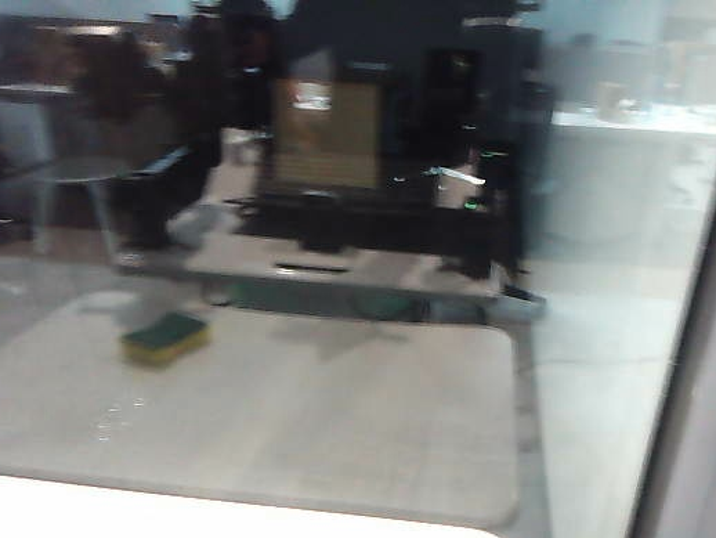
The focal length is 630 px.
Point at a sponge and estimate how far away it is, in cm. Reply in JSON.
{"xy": [158, 345], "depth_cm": 89.6}
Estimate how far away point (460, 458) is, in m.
0.722
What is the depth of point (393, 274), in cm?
115.2
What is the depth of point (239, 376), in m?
0.851
